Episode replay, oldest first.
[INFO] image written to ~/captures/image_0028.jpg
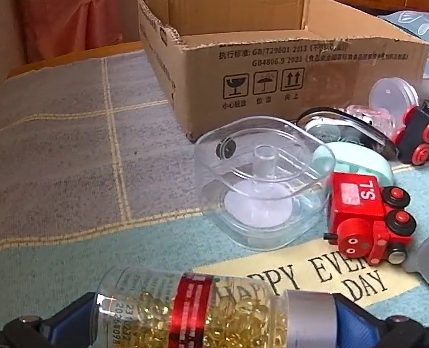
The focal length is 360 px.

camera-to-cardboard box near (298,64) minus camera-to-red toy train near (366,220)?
8.3 cm farther.
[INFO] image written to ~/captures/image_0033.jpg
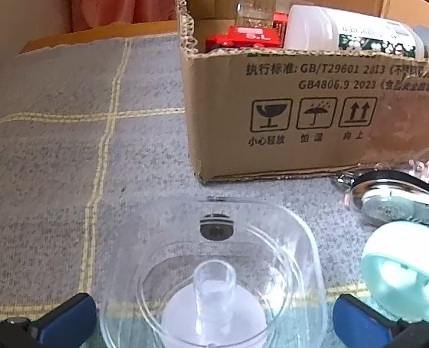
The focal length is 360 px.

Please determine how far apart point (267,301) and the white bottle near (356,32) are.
~15.6 cm
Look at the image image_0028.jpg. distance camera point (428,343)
7.8 cm or so.
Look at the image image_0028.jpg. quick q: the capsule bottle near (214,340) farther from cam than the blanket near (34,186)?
No
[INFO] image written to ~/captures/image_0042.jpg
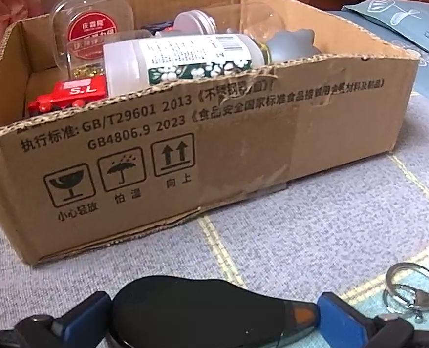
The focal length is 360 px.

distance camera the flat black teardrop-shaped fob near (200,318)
Maybe 13.1 cm.
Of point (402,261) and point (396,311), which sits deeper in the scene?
I think point (402,261).
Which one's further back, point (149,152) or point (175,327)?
Point (149,152) is deeper.
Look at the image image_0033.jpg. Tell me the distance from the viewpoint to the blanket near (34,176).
Around 20.2 cm.
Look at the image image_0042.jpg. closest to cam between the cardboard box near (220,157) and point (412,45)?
The cardboard box near (220,157), I think.
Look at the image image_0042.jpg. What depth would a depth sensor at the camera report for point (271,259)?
Estimated at 17.4 cm.
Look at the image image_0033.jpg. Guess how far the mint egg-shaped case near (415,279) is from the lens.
I'd say 13.4 cm.
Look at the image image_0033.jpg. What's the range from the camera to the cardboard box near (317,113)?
It's 17.7 cm away.
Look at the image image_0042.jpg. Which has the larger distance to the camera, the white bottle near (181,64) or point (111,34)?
Point (111,34), I'd say.
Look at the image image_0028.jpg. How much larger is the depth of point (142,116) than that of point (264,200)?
Depth difference is 8.7 cm.
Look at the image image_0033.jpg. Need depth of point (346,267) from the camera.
16.2 cm or so.
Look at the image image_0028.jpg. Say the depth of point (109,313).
Point (109,313) sits about 11.9 cm away.
